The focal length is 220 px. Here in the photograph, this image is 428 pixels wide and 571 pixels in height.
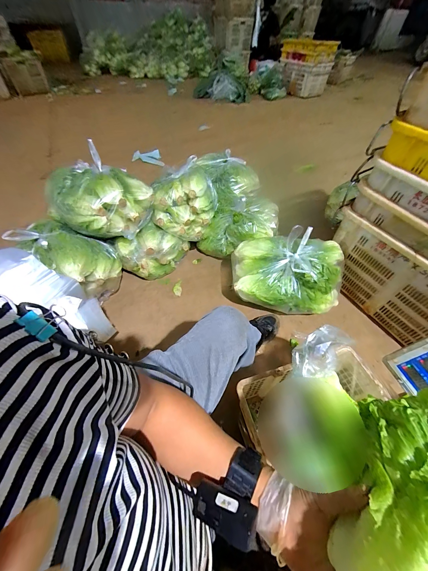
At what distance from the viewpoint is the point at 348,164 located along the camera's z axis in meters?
1.581

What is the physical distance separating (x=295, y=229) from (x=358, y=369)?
53.8 cm

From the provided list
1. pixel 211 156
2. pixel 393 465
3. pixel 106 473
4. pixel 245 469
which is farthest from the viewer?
pixel 211 156

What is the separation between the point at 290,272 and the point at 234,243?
0.331m

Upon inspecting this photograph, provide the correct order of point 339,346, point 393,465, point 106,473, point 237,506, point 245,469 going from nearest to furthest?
point 106,473 → point 393,465 → point 237,506 → point 245,469 → point 339,346

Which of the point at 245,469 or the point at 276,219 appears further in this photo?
the point at 276,219

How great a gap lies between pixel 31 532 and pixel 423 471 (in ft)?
0.920

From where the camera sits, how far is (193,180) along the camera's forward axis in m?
0.976

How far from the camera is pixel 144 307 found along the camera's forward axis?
3.227 feet

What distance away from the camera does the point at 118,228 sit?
880mm

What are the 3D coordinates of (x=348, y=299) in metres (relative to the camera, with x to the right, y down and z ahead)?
(0.626, 0.065, 1.025)

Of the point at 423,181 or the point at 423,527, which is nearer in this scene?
the point at 423,527

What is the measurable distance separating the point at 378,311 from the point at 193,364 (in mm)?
865

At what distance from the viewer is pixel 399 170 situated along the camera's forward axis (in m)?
0.653

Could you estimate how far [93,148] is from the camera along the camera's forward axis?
3.022 ft

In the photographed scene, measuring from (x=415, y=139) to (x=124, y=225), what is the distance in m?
1.004

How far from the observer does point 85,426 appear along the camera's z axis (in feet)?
0.587

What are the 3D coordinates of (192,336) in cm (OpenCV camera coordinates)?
(-4.4, 10.5, 44.8)

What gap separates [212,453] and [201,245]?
0.939 meters

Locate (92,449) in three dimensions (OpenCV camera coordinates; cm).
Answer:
(-9.4, 12.7, 17.0)

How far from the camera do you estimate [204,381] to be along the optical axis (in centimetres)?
42.6

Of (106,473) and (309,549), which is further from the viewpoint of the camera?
(309,549)

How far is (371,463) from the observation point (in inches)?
8.68
